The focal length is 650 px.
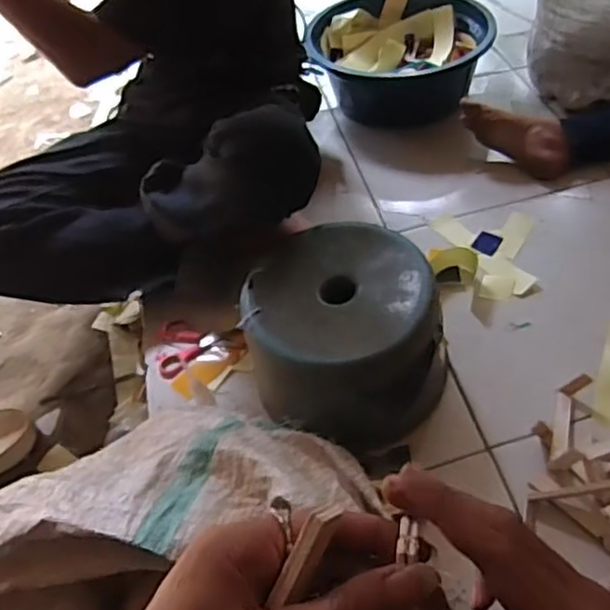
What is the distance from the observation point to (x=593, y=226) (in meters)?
0.969

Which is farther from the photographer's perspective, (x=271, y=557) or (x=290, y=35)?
(x=290, y=35)

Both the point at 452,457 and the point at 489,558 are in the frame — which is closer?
the point at 489,558

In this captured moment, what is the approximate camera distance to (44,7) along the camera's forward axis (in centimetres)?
76.3

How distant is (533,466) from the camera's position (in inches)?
29.57

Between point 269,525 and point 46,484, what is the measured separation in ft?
1.544

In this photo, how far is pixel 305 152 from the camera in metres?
0.786

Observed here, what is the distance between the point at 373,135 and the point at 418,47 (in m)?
0.216

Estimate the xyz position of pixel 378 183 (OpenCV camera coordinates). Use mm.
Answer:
(128, -209, 1105)

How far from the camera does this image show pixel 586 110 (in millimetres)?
1127

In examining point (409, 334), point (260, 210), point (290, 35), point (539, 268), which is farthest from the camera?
point (290, 35)

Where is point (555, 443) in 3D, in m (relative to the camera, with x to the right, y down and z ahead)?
(0.294, 0.162, 0.744)

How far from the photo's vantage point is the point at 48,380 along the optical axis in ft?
3.508

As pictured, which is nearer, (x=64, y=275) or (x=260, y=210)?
(x=260, y=210)

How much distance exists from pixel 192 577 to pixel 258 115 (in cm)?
57.0

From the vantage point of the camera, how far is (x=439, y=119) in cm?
120.0

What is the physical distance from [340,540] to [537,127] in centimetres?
93.9

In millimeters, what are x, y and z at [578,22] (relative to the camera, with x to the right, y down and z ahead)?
(473, -489, 1061)

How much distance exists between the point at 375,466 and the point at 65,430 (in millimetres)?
490

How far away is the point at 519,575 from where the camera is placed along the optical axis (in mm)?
250

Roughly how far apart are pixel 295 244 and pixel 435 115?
1.720 ft

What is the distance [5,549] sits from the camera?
635mm

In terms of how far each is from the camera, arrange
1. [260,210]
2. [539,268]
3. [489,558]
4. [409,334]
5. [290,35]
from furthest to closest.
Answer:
[290,35], [539,268], [260,210], [409,334], [489,558]
